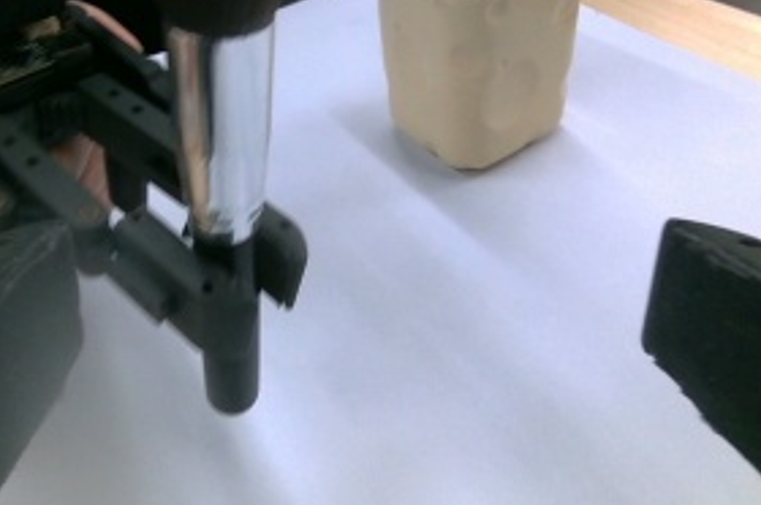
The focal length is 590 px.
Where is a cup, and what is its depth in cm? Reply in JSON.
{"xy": [479, 39], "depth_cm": 27.0}
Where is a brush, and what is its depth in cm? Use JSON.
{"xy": [221, 134], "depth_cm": 11.3}
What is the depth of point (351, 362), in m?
0.258
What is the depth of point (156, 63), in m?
0.191
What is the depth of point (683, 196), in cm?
29.0
